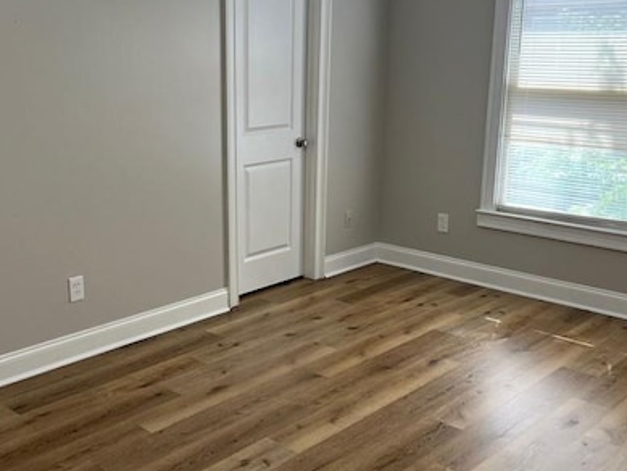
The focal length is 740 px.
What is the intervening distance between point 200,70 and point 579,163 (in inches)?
88.9

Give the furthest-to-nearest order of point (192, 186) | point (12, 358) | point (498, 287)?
point (498, 287), point (192, 186), point (12, 358)

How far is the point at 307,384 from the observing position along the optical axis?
342 centimetres

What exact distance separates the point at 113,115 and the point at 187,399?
55.5 inches

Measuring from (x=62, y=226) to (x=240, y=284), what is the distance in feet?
4.48

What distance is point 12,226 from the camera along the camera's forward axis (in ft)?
10.7

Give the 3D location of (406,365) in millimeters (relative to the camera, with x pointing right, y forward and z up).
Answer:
(457, 3666, -639)

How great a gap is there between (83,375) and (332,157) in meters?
2.26

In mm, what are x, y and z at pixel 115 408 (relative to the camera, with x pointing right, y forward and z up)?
(-859, 3146, -750)

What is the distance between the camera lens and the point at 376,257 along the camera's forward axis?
5448mm

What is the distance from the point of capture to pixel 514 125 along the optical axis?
184 inches

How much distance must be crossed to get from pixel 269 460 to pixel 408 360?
3.79ft

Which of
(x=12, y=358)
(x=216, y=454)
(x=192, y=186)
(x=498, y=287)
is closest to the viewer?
(x=216, y=454)

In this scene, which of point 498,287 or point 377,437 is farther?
point 498,287

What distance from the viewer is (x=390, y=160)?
5.29 m

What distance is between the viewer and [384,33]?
511 cm

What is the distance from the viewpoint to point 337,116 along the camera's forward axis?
491cm

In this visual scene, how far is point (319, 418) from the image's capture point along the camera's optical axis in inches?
123

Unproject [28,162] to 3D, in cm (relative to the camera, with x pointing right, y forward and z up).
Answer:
(-128, 326, 33)

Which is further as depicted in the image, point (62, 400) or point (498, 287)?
point (498, 287)

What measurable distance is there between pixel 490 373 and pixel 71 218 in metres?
2.14

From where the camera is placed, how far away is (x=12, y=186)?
3.22 meters

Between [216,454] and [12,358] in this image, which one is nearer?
[216,454]
